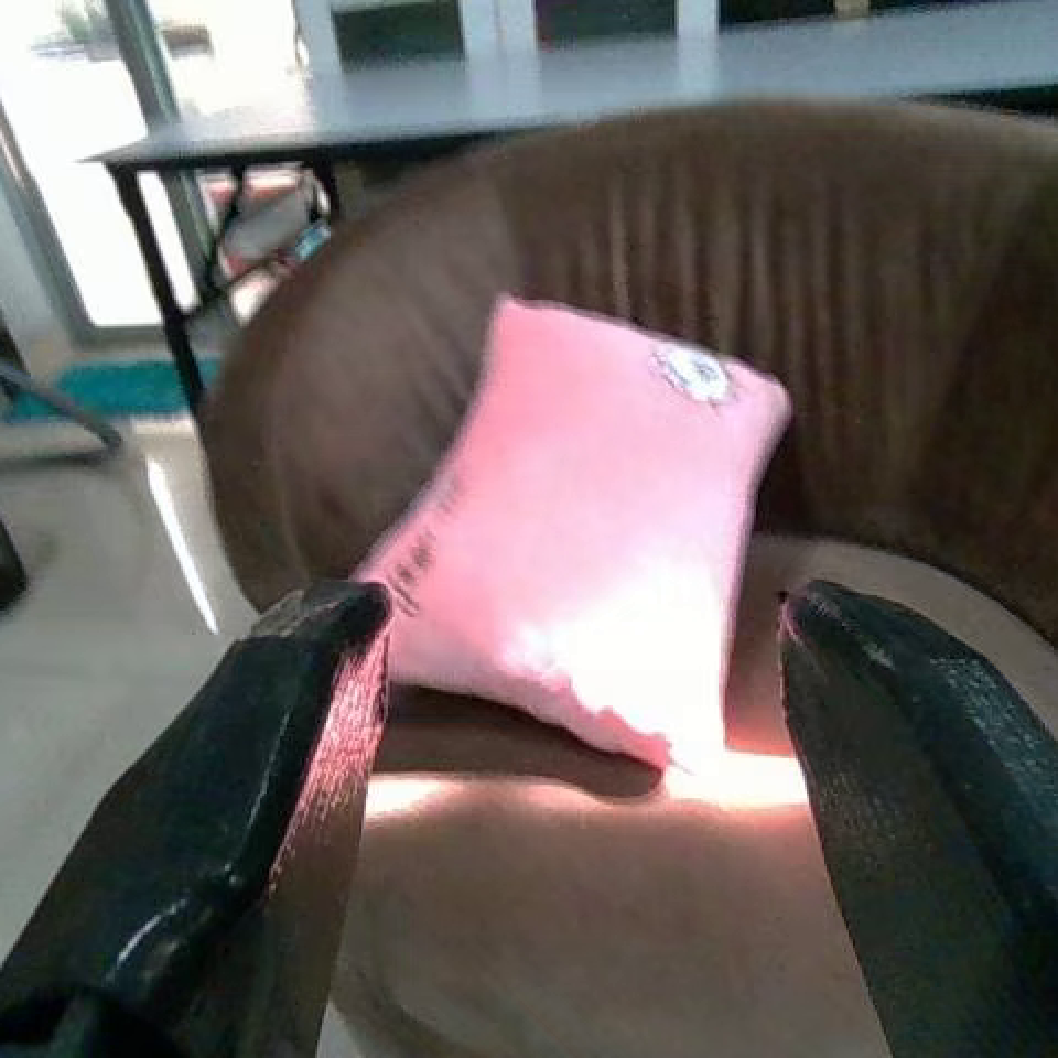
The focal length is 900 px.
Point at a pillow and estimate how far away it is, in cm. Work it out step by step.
Position in the image: (578, 523)
Endpoints: (433, 479), (739, 579)
Apparent span = sqrt((739 - 433)^2 + (579 - 479)^2) = 322 px
Physical span: about 23.8 cm
Depth = focal length * physical span / apparent span = 900 * 23.8 / 322 = 66.5 cm
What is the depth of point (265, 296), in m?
0.806
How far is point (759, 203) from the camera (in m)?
0.804
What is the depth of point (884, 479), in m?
0.804
